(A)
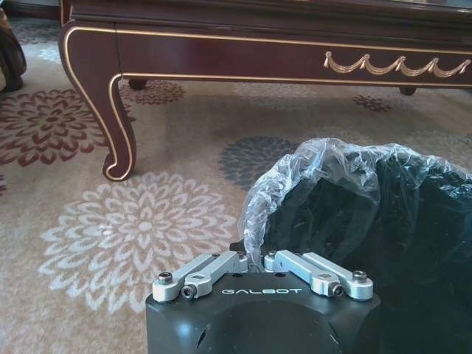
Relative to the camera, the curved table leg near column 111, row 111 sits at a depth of 72.6 centimeters.
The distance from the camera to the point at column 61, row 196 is 78.4 centimeters.
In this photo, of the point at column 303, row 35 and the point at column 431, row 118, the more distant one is the point at column 431, row 118.
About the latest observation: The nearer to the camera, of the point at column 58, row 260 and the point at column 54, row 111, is the point at column 58, row 260.
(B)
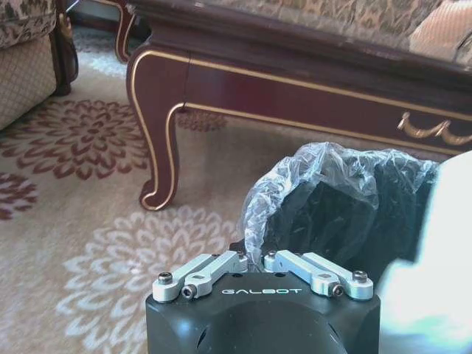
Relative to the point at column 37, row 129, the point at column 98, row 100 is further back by 28.9 centimeters.
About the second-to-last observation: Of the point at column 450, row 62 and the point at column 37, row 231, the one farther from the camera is the point at column 450, row 62.
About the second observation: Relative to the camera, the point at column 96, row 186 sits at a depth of 82.7 centimeters.
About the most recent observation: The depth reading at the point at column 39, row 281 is 56.7 centimeters.
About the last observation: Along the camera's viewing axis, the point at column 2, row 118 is 86.1 centimeters out.
